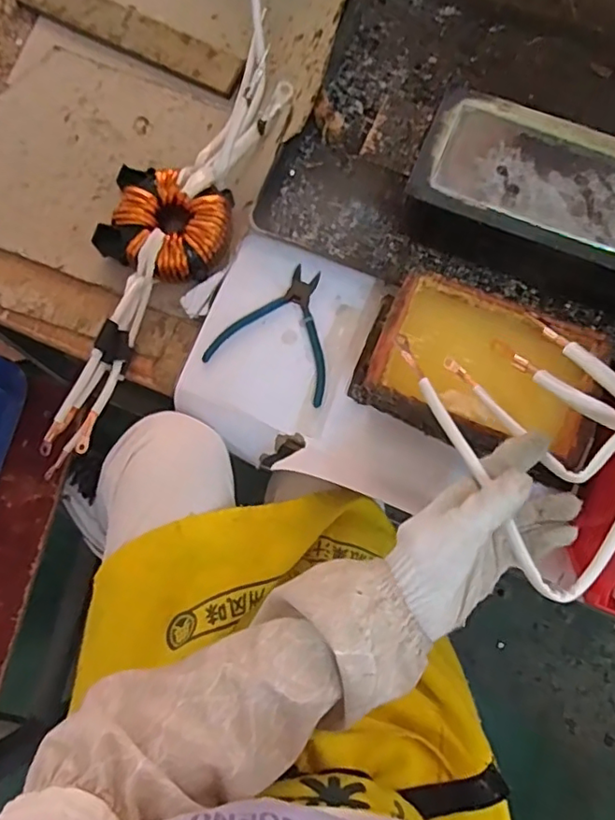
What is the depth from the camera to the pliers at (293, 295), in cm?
60.6
